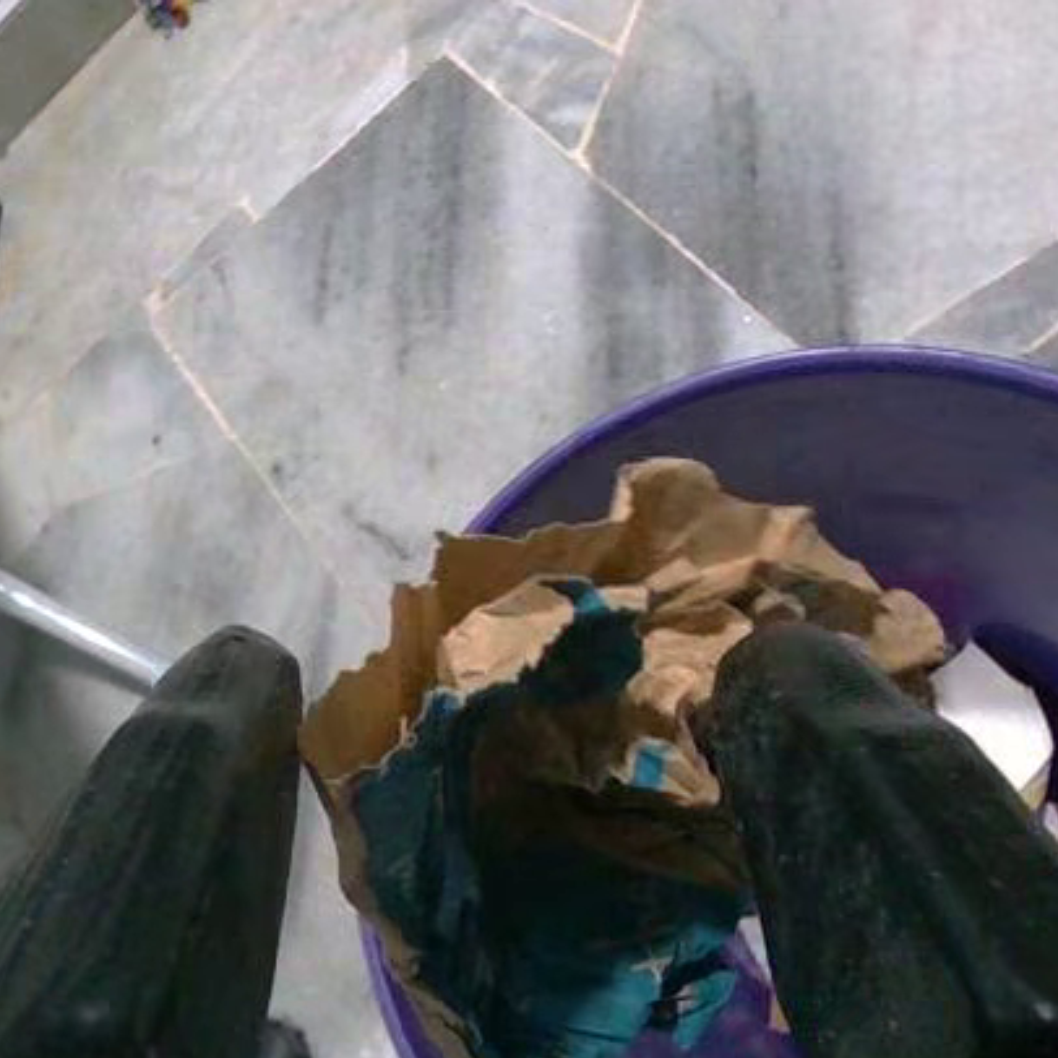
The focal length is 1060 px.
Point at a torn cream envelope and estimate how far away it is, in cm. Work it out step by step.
Position in the image: (707, 561)
Endpoints: (422, 587), (740, 883)
Span in the image = √((740 − 422)² + (883 − 587)²) = 434 px
True span ≈ 4.7 cm
Distance from the camera = focal length × true span ÷ span in the image = 1060 × 4.7 ÷ 434 = 11.5 cm
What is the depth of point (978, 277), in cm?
61.8
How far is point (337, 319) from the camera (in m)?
0.81
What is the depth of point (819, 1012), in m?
0.08
